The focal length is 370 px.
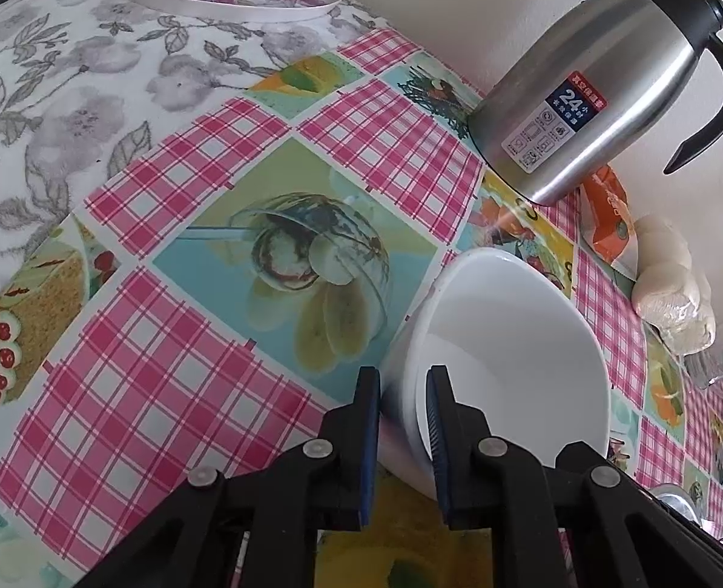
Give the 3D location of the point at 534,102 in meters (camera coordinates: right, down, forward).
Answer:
(0.136, -0.154, 0.246)

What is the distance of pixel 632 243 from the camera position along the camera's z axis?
306 millimetres

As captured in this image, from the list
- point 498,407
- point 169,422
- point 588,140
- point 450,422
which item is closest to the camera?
point 450,422

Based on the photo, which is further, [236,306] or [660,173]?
[660,173]

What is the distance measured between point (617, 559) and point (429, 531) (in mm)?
126

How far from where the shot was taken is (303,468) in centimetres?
7.4

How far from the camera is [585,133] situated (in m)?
0.235

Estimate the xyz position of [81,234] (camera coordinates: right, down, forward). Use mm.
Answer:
(-130, -26, 133)

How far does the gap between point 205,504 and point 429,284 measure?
169 mm

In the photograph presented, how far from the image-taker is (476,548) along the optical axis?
0.150m

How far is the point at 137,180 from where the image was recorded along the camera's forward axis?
15.6 cm

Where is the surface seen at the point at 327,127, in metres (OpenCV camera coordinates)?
(-0.024, -0.109, 0.227)

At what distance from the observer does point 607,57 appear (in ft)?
0.622

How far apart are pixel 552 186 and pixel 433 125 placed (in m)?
0.120

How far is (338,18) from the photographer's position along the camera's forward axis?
12.33 inches

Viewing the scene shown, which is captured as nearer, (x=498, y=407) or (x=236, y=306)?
(x=236, y=306)

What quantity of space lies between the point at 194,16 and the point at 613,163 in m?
0.496

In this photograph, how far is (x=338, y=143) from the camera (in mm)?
224

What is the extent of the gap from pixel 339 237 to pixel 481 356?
9.7 centimetres

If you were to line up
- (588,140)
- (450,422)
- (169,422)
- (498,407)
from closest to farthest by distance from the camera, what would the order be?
(450,422)
(169,422)
(498,407)
(588,140)

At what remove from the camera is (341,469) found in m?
0.077

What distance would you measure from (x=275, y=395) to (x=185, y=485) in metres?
0.079

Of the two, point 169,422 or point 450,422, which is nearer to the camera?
point 450,422
